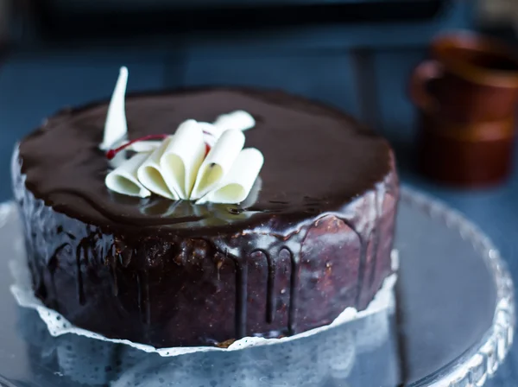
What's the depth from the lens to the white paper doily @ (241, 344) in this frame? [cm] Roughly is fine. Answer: Looks like 65 cm.
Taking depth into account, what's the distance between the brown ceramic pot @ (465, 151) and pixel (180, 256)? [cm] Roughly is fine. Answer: I get 40 cm.
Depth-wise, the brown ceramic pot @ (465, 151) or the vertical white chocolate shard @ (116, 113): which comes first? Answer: The vertical white chocolate shard.
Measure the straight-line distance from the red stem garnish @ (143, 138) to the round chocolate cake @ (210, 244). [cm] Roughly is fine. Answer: About 11 cm apart.
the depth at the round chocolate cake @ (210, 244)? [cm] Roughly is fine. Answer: The camera is 62 cm from the round chocolate cake @ (210, 244).
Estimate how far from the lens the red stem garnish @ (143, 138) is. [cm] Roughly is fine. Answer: The camera is 70 cm from the red stem garnish @ (143, 138).
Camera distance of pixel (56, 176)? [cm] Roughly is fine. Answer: Roughly 67 cm from the viewpoint.
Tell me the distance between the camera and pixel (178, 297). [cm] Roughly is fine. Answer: Estimated at 63 cm.
